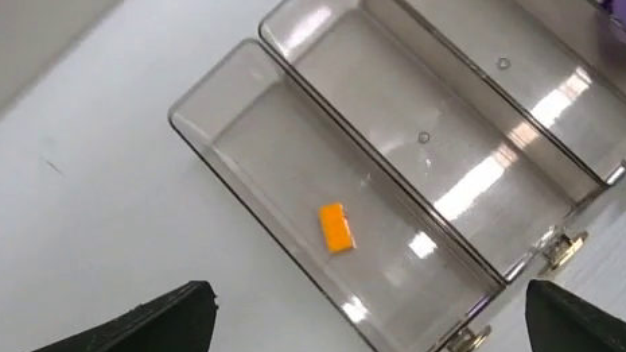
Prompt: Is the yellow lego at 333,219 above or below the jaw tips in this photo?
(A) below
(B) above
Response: (B) above

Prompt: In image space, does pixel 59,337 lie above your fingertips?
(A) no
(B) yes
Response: (A) no

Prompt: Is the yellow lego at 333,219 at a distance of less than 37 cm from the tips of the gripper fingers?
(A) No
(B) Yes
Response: (B) Yes

